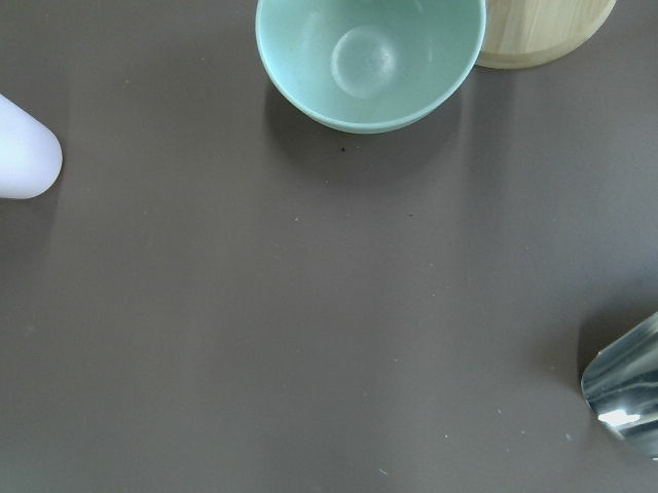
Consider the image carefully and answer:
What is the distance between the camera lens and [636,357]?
0.279m

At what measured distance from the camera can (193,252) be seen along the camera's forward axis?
0.334 meters

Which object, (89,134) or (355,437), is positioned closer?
(355,437)

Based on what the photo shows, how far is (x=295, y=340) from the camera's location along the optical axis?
32.2 cm

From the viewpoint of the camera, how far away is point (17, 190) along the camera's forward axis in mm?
321

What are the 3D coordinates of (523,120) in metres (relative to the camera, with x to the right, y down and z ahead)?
(0.130, -0.084, 0.319)

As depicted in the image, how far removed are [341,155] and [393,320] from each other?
4.66 inches

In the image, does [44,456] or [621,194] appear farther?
[44,456]

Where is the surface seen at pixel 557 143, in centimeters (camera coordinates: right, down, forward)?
(15.1, -6.8, 31.5)

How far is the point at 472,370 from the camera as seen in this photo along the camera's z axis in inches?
12.13

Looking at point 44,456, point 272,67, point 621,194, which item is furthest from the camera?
point 44,456

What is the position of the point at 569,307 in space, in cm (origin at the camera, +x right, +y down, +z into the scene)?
(15.3, 4.0, 30.5)

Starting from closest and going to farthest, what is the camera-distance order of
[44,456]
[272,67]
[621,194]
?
1. [272,67]
2. [621,194]
3. [44,456]

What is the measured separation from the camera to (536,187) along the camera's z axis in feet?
1.031

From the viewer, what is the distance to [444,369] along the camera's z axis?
12.21 inches

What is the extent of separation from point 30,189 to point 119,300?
9.8 cm

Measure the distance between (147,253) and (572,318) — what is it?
29.0 centimetres

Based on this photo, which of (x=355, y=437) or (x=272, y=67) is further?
(x=355, y=437)

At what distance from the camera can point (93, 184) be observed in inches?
13.64

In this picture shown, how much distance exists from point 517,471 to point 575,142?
0.217m

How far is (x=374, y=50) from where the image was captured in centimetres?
32.8

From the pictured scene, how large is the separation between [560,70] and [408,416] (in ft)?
0.827

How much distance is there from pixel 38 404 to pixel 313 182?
25.0 centimetres
